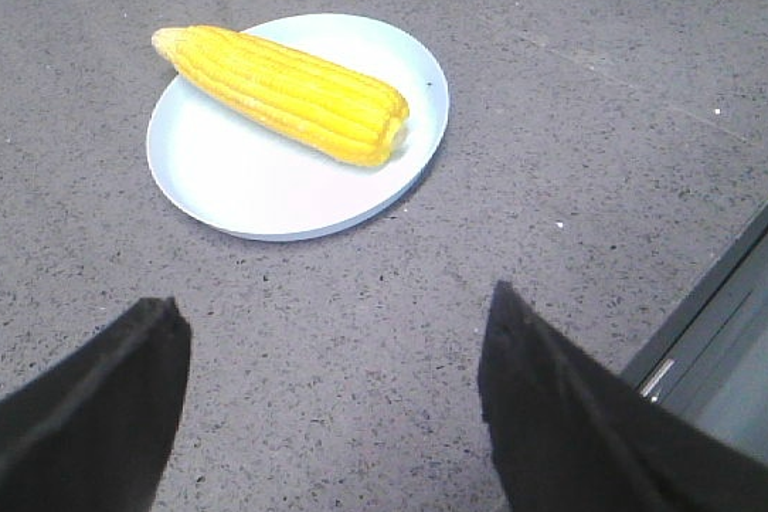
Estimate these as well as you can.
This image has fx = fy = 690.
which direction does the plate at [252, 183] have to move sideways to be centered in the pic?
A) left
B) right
B
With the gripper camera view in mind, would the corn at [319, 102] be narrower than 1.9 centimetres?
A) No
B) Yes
A
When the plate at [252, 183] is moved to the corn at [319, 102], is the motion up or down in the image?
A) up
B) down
A
